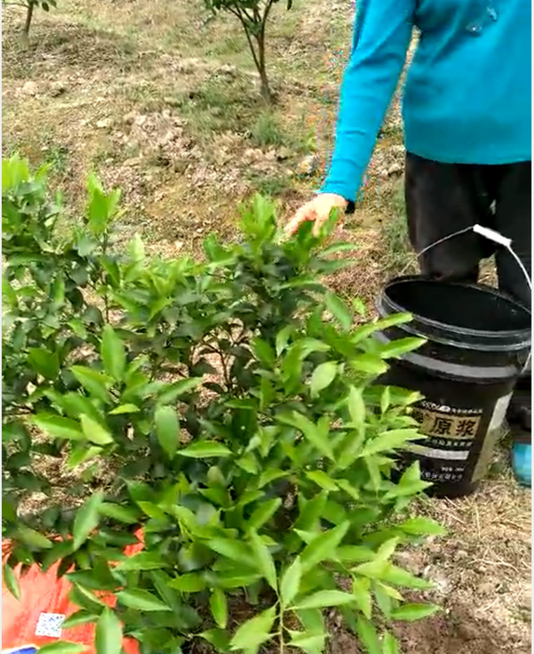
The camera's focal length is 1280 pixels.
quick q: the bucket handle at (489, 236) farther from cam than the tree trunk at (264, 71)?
No

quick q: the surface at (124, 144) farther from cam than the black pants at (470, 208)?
Yes

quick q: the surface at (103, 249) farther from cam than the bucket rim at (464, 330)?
No

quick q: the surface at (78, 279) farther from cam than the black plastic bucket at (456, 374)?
No

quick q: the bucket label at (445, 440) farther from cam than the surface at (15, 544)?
Yes

